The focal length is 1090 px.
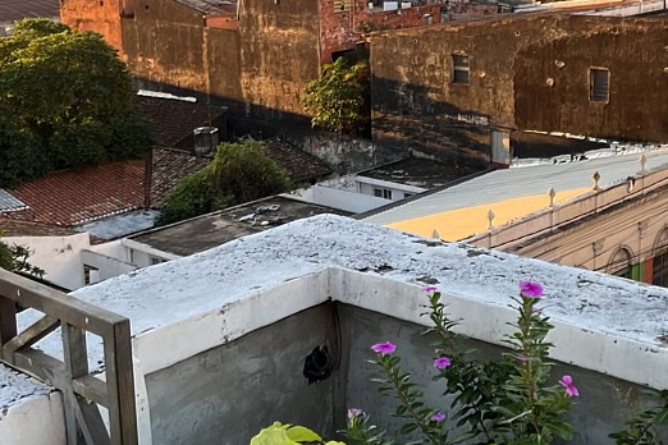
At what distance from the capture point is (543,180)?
70.6ft

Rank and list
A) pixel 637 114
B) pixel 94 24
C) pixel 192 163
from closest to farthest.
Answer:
pixel 637 114 < pixel 192 163 < pixel 94 24

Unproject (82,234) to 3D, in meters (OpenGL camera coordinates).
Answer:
(-4.88, -0.21, -21.80)

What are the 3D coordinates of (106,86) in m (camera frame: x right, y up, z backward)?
(-6.14, 3.72, -29.96)

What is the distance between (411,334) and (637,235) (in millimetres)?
17270

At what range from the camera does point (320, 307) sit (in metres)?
4.12

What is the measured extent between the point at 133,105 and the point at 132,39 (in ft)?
16.7

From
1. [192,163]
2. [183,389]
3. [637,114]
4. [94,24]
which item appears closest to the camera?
[183,389]

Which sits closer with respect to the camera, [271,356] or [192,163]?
[271,356]

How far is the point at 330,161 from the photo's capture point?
29.9 metres

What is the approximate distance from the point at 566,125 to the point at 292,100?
8.56m

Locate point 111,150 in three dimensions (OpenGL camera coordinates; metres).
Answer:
(-5.91, 1.96, -29.65)

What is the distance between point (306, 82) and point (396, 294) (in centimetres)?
2639

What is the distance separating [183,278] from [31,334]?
3.08 feet

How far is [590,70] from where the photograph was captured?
2435 cm

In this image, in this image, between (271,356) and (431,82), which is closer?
(271,356)

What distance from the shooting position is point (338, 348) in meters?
4.18

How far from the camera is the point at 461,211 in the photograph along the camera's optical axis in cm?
1905

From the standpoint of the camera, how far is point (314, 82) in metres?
29.5

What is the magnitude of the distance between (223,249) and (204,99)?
1164 inches

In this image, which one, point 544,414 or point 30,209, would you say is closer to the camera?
point 544,414

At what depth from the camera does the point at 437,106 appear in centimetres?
2683

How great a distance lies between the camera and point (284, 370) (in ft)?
13.1
